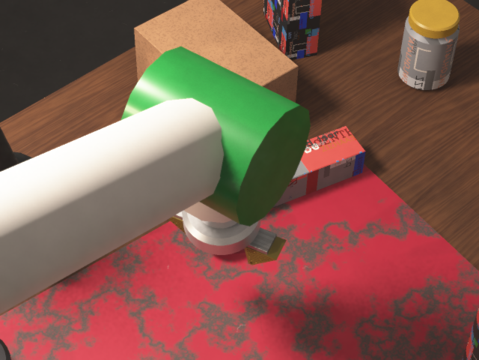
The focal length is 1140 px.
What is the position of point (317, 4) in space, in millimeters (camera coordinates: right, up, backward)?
(89, 198, -1298)

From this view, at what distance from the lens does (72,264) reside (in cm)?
71.7

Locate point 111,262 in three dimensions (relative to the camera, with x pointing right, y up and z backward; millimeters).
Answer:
(-129, -83, -1153)

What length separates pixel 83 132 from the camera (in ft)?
4.17

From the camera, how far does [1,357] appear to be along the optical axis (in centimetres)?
103.9

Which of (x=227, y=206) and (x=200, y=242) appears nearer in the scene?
(x=227, y=206)

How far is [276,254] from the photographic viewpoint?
100.5cm

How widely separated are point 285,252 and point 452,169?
218mm

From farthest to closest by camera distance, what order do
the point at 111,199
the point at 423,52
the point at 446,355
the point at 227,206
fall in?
the point at 423,52, the point at 446,355, the point at 227,206, the point at 111,199

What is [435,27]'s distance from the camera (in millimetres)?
1252

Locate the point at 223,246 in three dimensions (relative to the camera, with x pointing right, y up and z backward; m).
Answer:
(-0.014, -0.057, -0.980)

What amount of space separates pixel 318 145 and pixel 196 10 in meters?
0.21

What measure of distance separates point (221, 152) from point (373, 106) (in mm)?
505

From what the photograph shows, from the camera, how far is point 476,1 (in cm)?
267.4

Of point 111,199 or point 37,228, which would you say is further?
point 111,199

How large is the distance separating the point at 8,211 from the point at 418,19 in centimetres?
70.2

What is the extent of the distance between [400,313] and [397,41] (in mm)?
395

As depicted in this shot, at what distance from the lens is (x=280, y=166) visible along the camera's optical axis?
88.4cm

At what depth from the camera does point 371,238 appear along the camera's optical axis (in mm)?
1180

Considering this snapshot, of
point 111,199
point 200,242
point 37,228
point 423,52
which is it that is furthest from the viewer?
point 423,52

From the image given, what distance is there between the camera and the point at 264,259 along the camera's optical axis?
3.343 ft

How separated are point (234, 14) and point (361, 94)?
0.17 m

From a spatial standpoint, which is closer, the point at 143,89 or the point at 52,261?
the point at 52,261
